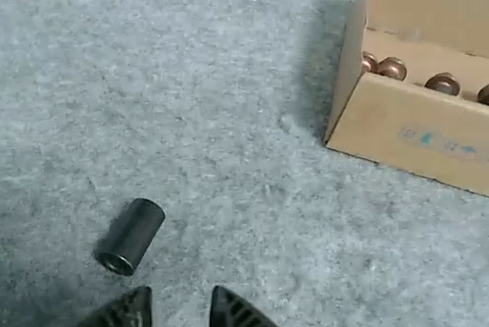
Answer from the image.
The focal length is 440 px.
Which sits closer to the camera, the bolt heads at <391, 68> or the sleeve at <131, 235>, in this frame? the sleeve
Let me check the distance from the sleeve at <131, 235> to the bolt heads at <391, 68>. 21.1 cm
